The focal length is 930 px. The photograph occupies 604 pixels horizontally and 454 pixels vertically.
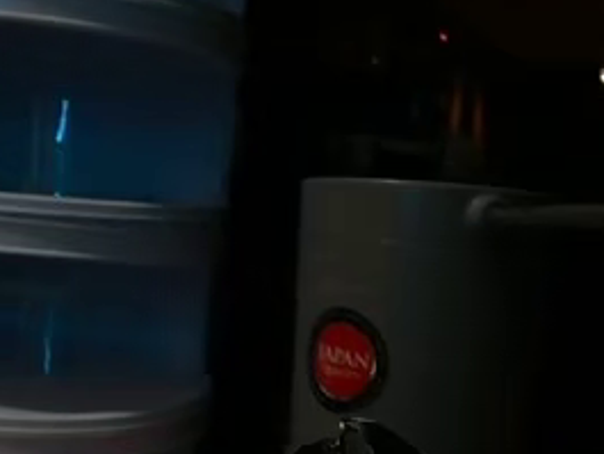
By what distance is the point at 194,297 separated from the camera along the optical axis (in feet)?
1.879

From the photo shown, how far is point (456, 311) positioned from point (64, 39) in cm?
22.8

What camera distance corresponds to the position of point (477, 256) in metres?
0.410

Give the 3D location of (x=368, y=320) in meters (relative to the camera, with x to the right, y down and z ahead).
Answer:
(0.030, 0.042, 0.422)

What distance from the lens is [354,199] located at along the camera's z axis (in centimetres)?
43.2

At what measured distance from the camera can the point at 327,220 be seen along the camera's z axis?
1.452 ft

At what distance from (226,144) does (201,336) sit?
0.389ft

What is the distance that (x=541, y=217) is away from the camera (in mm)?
360

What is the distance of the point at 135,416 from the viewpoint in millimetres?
461

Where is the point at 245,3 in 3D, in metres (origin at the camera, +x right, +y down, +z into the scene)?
(-0.033, -0.130, 0.555)

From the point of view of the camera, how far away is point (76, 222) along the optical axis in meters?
0.449

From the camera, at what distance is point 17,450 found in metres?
0.431

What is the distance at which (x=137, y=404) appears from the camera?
0.480m

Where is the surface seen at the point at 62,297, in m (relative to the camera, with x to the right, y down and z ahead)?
(-0.153, 0.044, 0.589)

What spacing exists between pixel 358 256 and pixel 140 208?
0.377 ft
